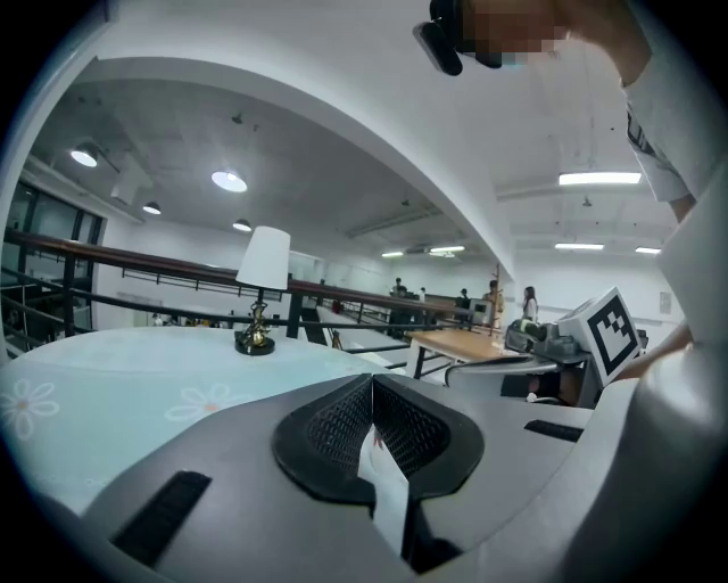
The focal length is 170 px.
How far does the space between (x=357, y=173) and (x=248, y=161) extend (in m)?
2.182

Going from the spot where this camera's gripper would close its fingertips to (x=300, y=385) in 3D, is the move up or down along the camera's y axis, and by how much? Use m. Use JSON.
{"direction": "down", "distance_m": 0.168}

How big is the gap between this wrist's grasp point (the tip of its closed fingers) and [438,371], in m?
2.330

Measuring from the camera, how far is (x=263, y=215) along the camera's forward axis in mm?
4267

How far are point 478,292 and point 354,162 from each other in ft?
16.524

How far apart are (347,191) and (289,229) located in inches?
90.61

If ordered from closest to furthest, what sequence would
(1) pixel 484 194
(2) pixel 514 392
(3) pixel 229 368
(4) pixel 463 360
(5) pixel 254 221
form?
1. (2) pixel 514 392
2. (3) pixel 229 368
3. (4) pixel 463 360
4. (1) pixel 484 194
5. (5) pixel 254 221

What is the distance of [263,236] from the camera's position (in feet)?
1.424

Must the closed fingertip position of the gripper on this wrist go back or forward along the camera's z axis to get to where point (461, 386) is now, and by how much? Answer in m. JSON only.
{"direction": "forward", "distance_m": 0.022}

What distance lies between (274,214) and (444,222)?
15.724ft

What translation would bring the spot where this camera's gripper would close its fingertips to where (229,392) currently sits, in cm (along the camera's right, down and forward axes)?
(-27.9, 14.5, 14.2)

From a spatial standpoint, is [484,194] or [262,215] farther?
[262,215]

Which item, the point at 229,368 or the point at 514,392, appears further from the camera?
the point at 229,368

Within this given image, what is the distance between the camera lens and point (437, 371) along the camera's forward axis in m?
2.009

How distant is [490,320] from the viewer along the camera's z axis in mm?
2476

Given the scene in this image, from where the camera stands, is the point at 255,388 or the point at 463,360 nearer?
the point at 255,388

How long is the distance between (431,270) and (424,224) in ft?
6.332

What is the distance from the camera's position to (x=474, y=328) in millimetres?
2645

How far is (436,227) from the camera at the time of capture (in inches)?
182.19

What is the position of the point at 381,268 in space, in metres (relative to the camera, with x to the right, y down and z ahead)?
(0.471, -0.828, 6.355)

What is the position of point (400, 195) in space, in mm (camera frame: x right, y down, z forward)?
(701, -2089, 3475)

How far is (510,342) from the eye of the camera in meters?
1.054

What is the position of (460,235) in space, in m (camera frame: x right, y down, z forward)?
(2.778, -1.688, 4.782)

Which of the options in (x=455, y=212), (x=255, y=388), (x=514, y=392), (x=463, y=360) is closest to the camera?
(x=514, y=392)

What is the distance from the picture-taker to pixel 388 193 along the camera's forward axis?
346.4cm

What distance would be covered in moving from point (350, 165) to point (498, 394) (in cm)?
355.9

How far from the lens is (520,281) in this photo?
4311mm
